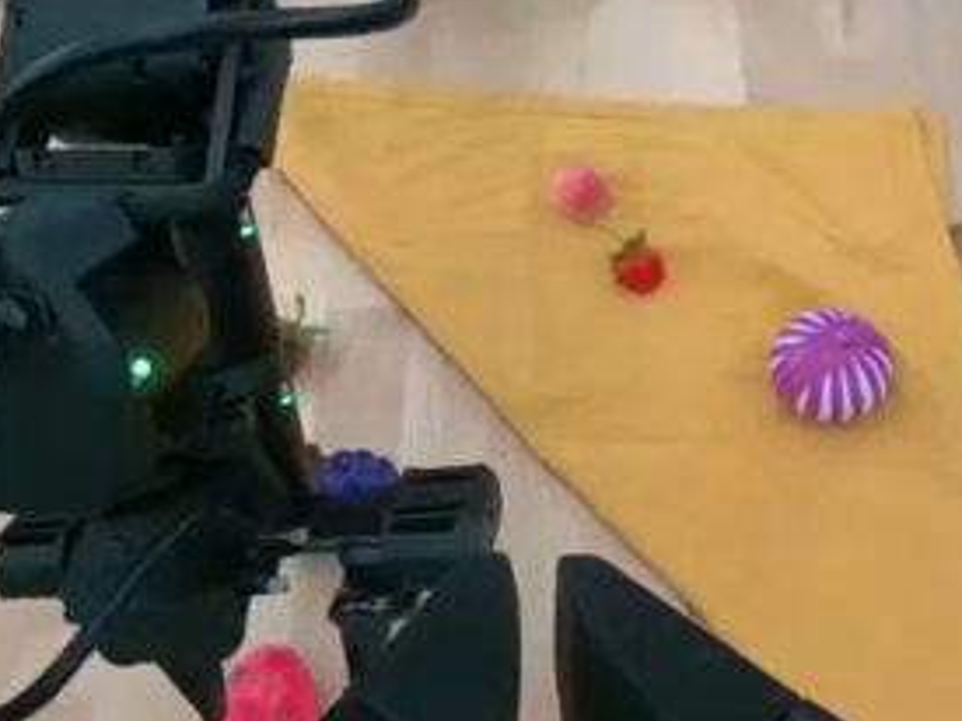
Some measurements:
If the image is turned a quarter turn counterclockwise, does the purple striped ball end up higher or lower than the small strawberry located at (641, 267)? Higher.
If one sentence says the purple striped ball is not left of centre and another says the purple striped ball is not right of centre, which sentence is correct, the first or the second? The first.
